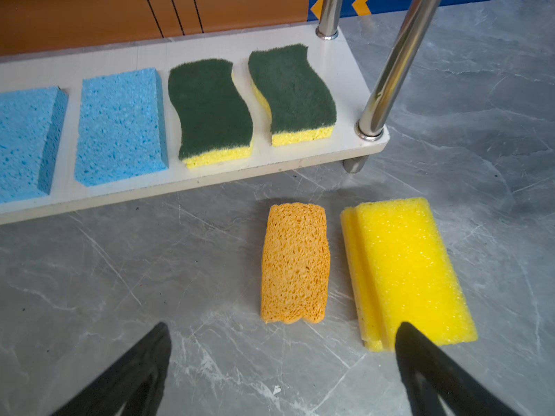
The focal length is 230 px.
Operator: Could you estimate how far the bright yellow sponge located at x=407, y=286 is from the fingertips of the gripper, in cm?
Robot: approx 14 centimeters
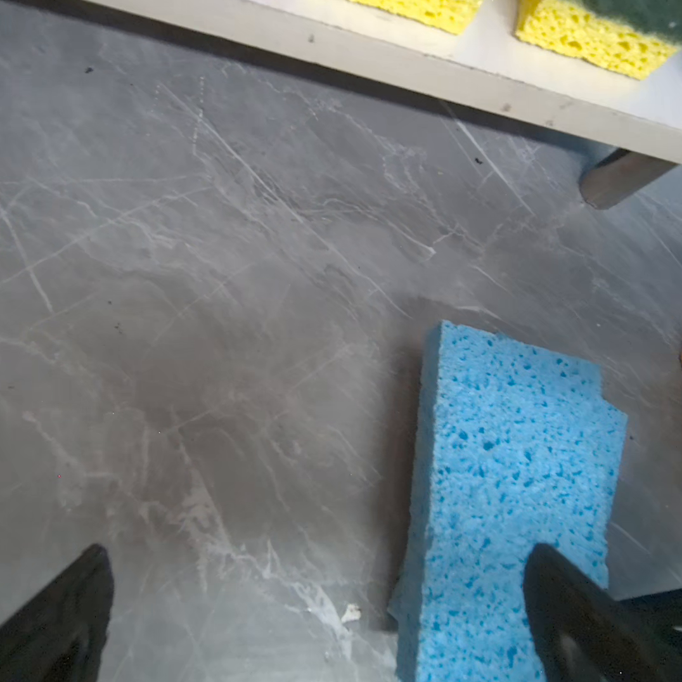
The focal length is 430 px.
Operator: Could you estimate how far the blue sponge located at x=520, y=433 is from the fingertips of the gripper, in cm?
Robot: approx 11 centimeters
